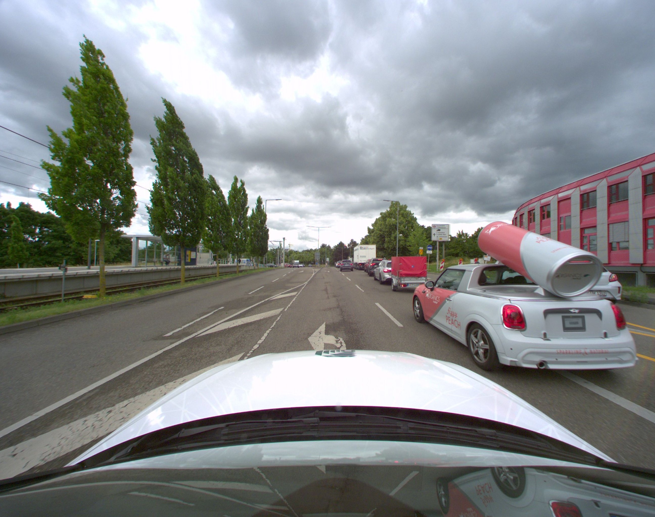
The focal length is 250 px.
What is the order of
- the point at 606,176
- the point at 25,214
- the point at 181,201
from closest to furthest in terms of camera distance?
the point at 181,201 → the point at 606,176 → the point at 25,214

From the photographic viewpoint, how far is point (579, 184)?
20582 mm

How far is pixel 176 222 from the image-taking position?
45.2 feet

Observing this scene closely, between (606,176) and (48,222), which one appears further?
(48,222)

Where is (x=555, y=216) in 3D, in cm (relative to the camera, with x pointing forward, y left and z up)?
(2269, -2071, 367)

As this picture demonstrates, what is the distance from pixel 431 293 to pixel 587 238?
79.3ft

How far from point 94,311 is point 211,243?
1254 centimetres

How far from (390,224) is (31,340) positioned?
42843 mm

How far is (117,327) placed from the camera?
5.66m

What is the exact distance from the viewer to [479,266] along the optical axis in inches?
157

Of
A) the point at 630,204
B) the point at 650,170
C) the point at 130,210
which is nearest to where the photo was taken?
the point at 130,210

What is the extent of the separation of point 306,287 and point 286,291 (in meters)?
1.92

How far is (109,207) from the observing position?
8813mm

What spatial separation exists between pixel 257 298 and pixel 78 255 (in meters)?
44.3

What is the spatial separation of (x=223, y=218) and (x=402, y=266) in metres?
16.7

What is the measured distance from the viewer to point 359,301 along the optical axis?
882 cm

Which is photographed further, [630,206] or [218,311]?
[630,206]

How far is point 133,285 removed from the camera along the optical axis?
1676 centimetres

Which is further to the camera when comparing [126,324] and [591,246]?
[591,246]

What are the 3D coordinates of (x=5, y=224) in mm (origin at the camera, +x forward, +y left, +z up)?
(32274, 42971, 4295)

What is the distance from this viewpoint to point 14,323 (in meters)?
5.50

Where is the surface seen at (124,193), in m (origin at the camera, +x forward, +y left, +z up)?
(9.26, 7.86, 2.37)

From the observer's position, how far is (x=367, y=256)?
116ft
